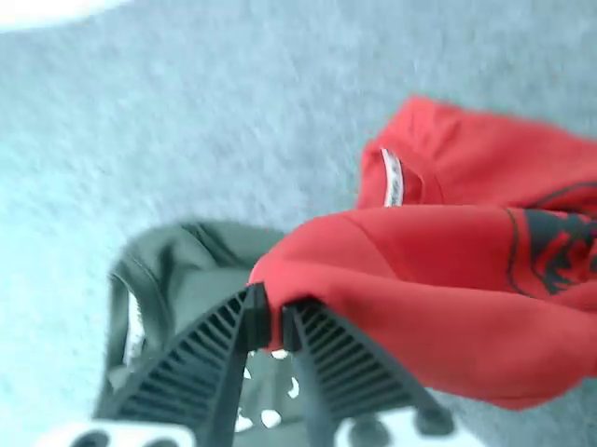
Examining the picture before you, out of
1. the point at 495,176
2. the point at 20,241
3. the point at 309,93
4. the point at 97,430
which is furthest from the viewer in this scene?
the point at 20,241

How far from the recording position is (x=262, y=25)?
1.213ft

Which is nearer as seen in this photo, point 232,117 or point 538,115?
point 538,115

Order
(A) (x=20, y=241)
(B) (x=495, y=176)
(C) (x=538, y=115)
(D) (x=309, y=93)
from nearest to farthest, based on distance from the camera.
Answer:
(B) (x=495, y=176)
(C) (x=538, y=115)
(D) (x=309, y=93)
(A) (x=20, y=241)

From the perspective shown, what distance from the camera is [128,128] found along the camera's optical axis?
1.266ft

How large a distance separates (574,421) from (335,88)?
0.27m

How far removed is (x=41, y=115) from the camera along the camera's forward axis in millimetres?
422

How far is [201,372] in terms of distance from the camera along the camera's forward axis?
0.298 ft

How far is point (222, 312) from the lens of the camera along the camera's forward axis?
0.12 metres

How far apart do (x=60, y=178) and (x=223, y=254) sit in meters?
0.19

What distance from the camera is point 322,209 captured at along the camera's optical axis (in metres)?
0.32

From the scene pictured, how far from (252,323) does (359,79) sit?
265 mm

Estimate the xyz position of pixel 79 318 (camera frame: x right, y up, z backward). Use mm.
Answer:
(-181, -78, -353)

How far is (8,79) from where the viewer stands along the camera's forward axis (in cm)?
44.8

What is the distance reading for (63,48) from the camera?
17.08 inches

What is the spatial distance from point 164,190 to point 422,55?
0.23 metres

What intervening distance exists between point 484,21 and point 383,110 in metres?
0.10

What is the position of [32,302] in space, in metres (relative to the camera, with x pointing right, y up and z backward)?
(-0.232, -0.069, -0.371)

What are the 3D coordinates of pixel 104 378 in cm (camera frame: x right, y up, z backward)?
(-14.2, -11.4, -31.2)

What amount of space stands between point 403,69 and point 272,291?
25.7 centimetres

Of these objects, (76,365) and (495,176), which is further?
(76,365)

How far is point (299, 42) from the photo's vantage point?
354 millimetres

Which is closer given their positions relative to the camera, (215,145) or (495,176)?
(495,176)
